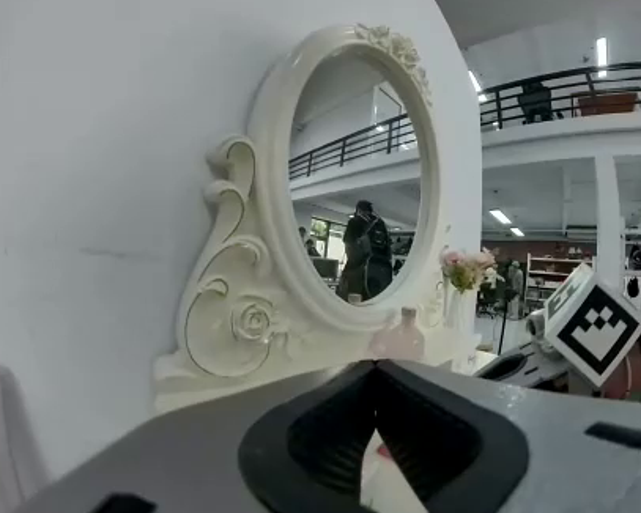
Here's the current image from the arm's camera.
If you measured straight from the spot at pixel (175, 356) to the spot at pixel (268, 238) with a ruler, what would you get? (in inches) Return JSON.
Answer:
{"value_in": 7.7}
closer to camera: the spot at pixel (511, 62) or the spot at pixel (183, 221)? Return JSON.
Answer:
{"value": "spot at pixel (183, 221)"}
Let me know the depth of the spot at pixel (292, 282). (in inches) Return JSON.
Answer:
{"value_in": 13.8}
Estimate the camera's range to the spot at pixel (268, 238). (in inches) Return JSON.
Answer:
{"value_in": 12.9}
